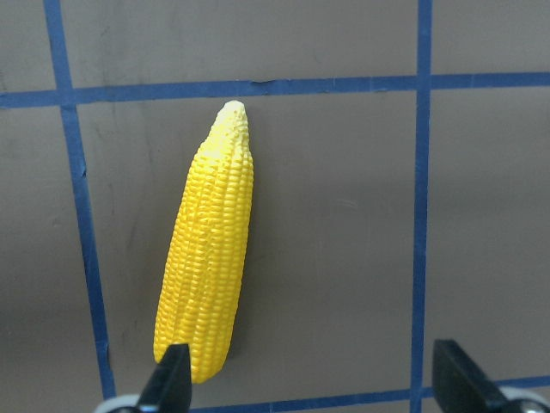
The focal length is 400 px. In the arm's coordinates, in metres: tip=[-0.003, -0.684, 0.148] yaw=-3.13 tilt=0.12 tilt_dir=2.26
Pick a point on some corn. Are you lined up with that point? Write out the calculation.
Corn: pixel (204, 261)
Where the gripper would land: (279, 247)
Error right in the picture ~ -0.051 m
Error up in the picture ~ 0.005 m (as if seen from straight overhead; perspective puts the point's pixel below the landing spot)
Picture right, in the arm's axes = (cos(yaw), sin(yaw)) = (cos(-3.13), sin(-3.13)) = (-1.000, -0.012)
Picture up, in the arm's axes = (-sin(yaw), cos(yaw)) = (0.012, -1.000)
Move = error right * picture right + error up * picture up = -0.051 * (-1.000, -0.012) + 0.005 * (0.012, -1.000) = (0.051, -0.004) m
Target = tip + move = (-0.003, -0.684) + (0.051, -0.004) = (0.048, -0.688) m
Length of the move = sqrt(0.051**2 + (-0.004)**2) = 0.051 m
Lined up (within 0.02 m)? 0.051 >= 0.02, so no
